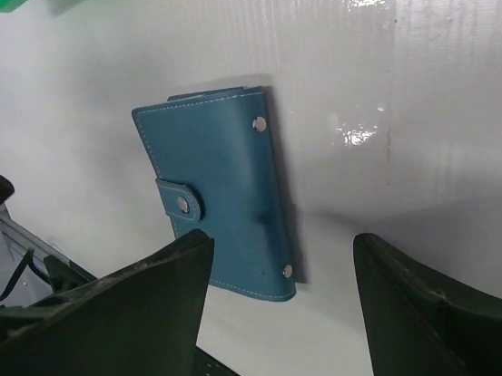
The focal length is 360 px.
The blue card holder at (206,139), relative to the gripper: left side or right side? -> left
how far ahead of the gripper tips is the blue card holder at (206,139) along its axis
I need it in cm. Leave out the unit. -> 4.3
